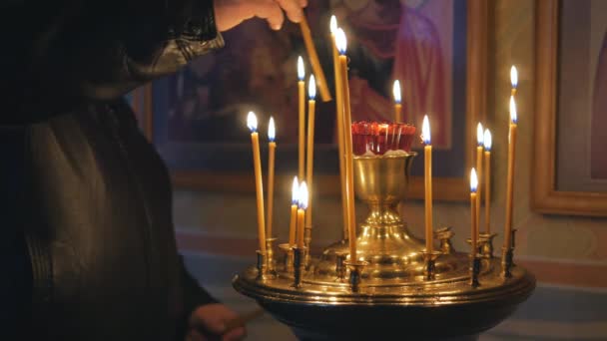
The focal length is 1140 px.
Which is the far one, pixel column 562, row 93 or the candle seen at column 347, row 147?
A) the candle seen at column 347, row 147
B) pixel column 562, row 93

B)

Please tell me the depth of the candle holder socket seen at column 298, row 266 as seen from the camera.
A) 0.738 meters
B) 1.677 meters
C) 1.113 meters
D) 2.527 meters

C)

Does pixel column 369, row 252 appear deeper in the image than pixel column 1, row 190?
A) Yes
B) No

B)

I need to know: is pixel column 122, row 31 over 0.6 meters from the camera?
A) Yes
B) No

A)

How far is the candle holder socket seen at column 298, row 266 located from pixel column 122, row 31?
A) 0.507 meters
B) 0.299 meters
C) 0.861 meters

B)

